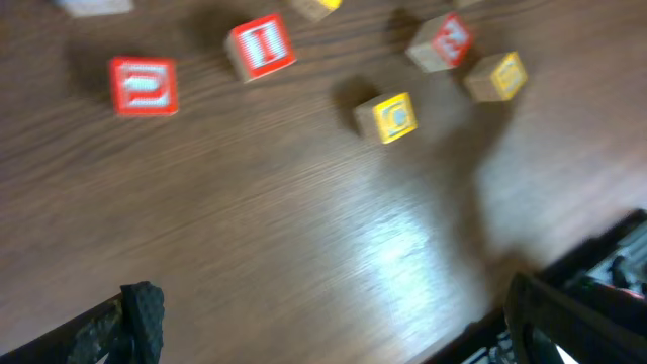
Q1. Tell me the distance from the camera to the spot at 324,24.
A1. 0.243 m.

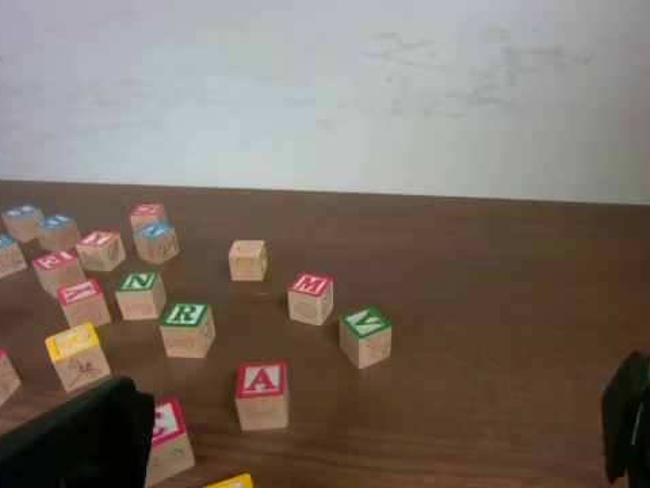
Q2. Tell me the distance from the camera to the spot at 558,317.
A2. 0.376 m.

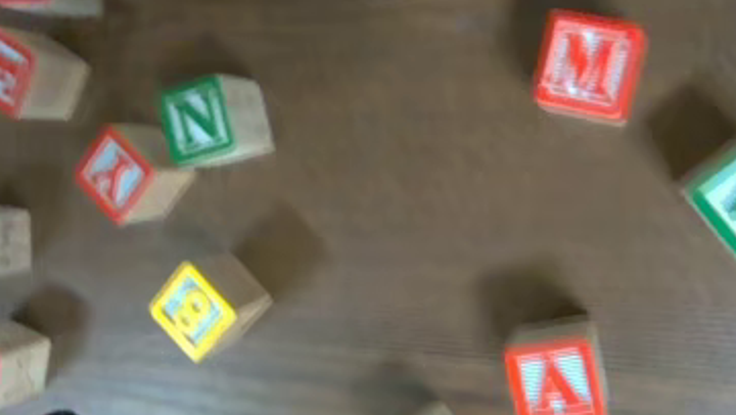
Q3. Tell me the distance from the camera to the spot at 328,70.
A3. 0.278 m.

